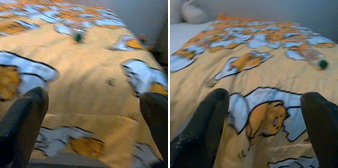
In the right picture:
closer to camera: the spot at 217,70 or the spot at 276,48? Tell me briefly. The spot at 217,70 is nearer.
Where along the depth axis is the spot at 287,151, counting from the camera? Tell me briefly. Close to 0.439 metres.
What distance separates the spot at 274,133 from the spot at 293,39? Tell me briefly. 0.562 metres
